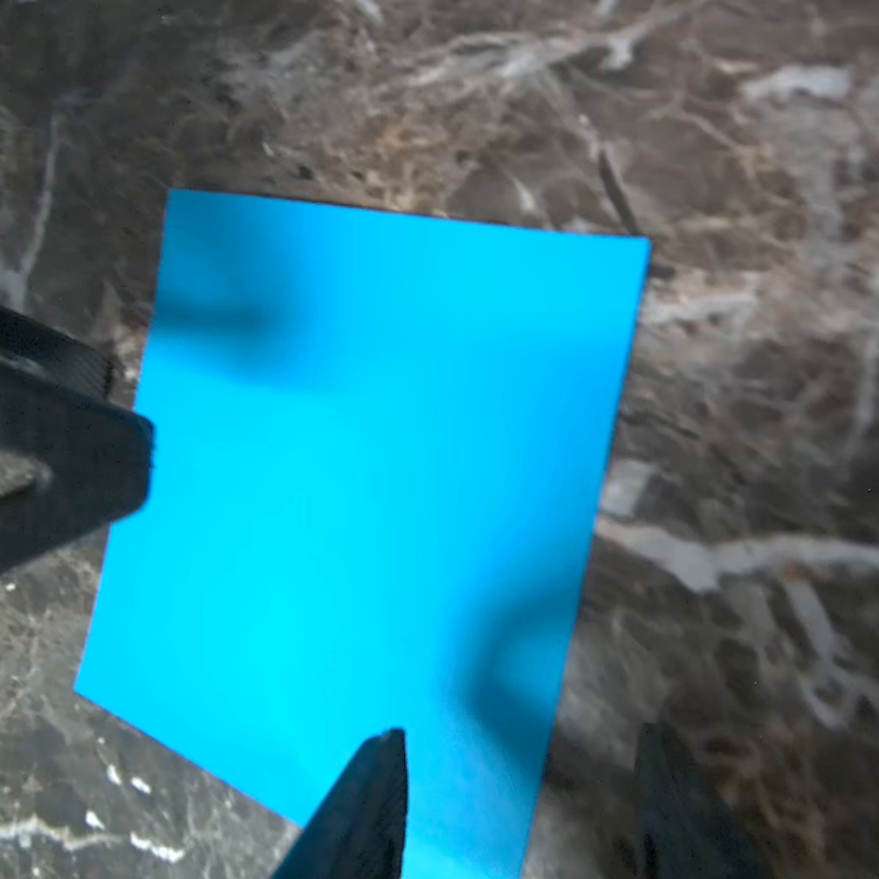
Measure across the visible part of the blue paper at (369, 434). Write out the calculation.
Physical size ≈ 12.2 cm
Edges: (295, 822), (412, 217)
Size in pixels = sqrt((412 - 295)^2 + (822 - 217)^2) = 616 px
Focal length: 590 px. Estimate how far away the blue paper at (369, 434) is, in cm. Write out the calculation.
Depth = focal length * physical size / size in pixels = 590 * 12.2 / 616 = 11.7 cm
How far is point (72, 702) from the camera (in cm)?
15.2
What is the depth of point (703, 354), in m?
0.100
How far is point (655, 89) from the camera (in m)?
0.105
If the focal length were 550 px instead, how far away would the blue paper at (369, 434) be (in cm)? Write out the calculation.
Depth = focal length * physical size / size in pixels = 550 * 12.2 / 616 = 10.9 cm
